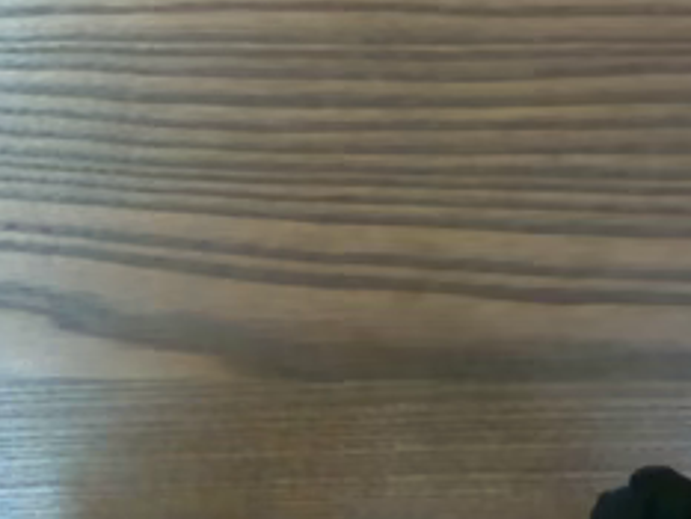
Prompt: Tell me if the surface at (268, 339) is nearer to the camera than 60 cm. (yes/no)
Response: Yes.

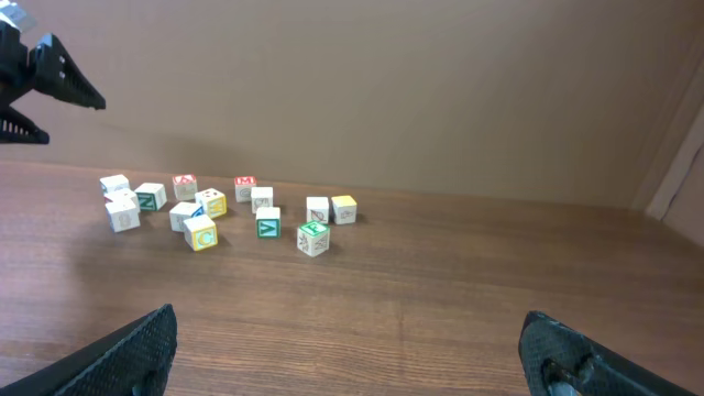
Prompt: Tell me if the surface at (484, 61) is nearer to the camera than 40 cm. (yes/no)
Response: No.

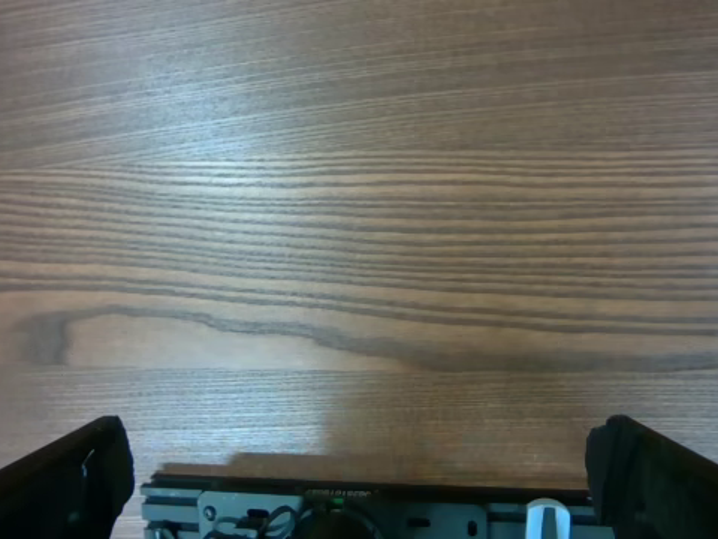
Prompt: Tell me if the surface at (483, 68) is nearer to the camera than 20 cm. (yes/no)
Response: No.

